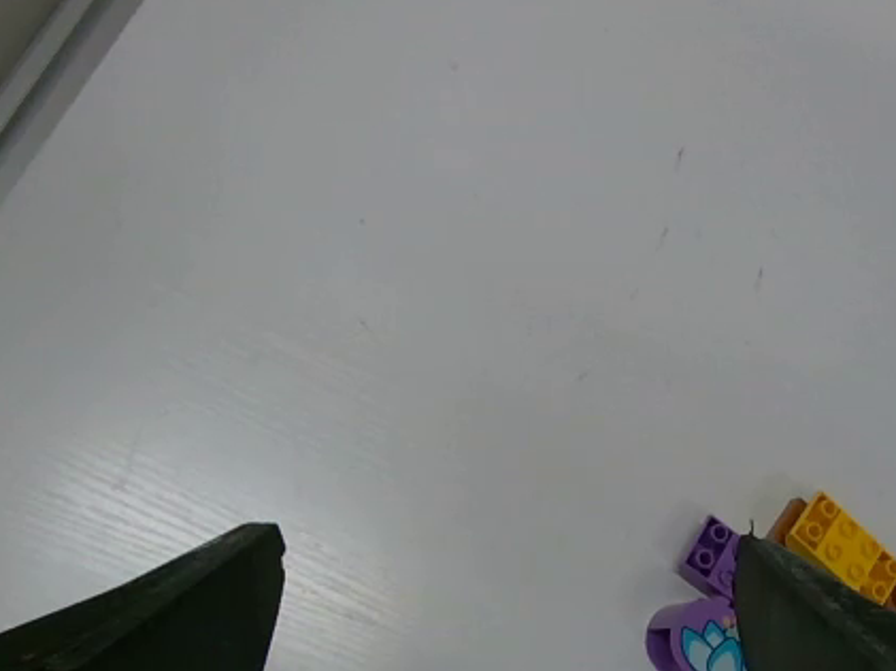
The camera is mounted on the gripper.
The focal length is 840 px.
Are both of these false from the camera's view: 'the purple brick near (709, 565) is left of the gripper' and 'the gripper is right of the purple brick near (709, 565)'?
Answer: yes
Because of the purple brick near (709, 565), which side of the frame is the safe lane, right or left?
Answer: left
